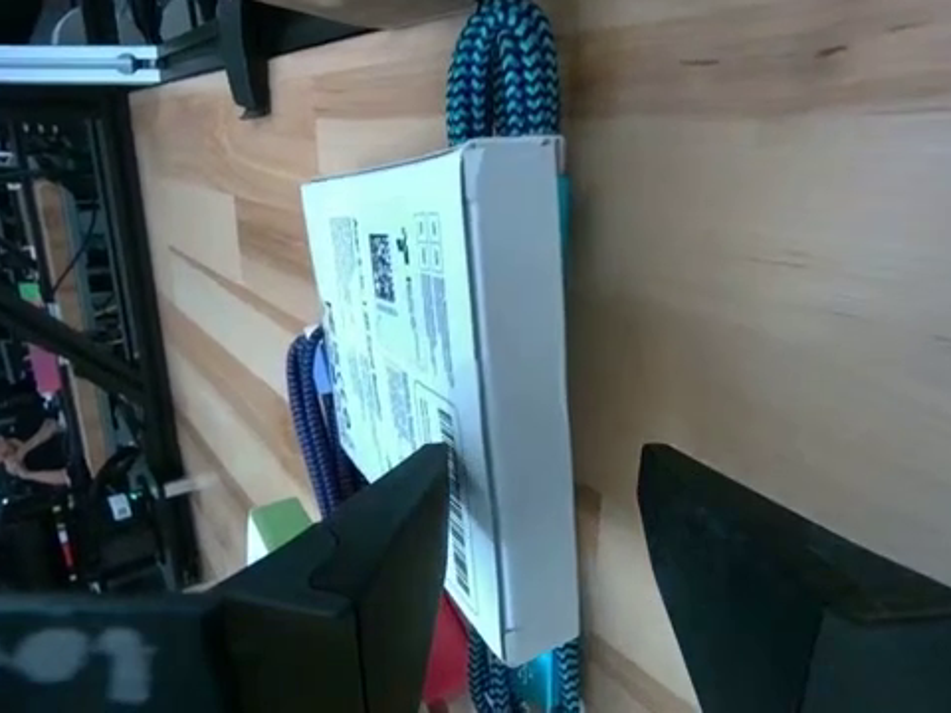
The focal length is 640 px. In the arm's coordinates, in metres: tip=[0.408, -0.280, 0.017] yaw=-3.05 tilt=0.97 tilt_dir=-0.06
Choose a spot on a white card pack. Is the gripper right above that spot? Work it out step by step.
White card pack: at (444, 377)
Going straight down, the gripper lands at: (549, 475)
Offset right in the picture ≈ -0.010 m
Offset up in the picture ≈ 0.017 m
Picture right, in the arm's axes = (cos(yaw), sin(yaw)) = (cos(-3.05), sin(-3.05)) = (-0.996, -0.091)
Picture up, in the arm's axes = (-sin(yaw), cos(yaw)) = (0.091, -0.996)
Move = offset right × picture right + offset up × picture up = -0.010 × (-0.996, -0.091) + 0.017 × (0.091, -0.996) = (0.012, -0.016) m
Goal = tip + move = (0.408, -0.280) + (0.012, -0.016) = (0.420, -0.296) m
Length of the move = √(0.012² + (-0.016)²) = 0.02000 m
Lined up (within 0.02 m)? 0.02000 ≥ 0.02, so no
